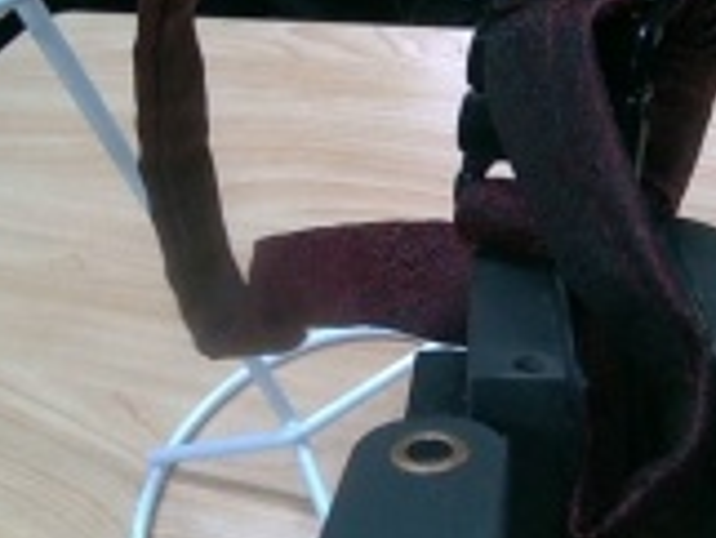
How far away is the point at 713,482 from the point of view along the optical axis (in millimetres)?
77

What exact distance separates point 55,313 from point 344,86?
0.562 ft

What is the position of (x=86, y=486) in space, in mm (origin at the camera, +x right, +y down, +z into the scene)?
(-93, 77, 366)

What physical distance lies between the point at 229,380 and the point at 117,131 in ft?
0.51

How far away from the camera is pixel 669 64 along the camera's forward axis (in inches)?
3.62

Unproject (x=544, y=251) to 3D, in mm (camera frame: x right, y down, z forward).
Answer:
(19, -2, 98)

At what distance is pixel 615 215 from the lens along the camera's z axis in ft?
0.27

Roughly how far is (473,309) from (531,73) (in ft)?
0.07

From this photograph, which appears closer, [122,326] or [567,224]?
[567,224]

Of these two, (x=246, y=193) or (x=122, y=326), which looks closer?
(x=122, y=326)

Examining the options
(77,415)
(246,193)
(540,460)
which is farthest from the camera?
(246,193)

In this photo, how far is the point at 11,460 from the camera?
0.39m

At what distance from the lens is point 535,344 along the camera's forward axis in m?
0.08

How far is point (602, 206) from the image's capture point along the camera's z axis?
0.08 meters

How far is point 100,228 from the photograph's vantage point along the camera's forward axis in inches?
18.78

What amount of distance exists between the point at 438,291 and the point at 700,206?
0.26m

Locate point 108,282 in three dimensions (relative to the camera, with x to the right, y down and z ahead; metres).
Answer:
(-0.105, 0.006, 0.447)

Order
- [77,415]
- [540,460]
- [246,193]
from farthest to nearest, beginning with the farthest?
[246,193]
[77,415]
[540,460]

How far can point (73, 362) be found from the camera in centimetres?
41.7

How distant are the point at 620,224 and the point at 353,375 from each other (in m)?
0.28

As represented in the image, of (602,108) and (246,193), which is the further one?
(246,193)

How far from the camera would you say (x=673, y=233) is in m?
0.11
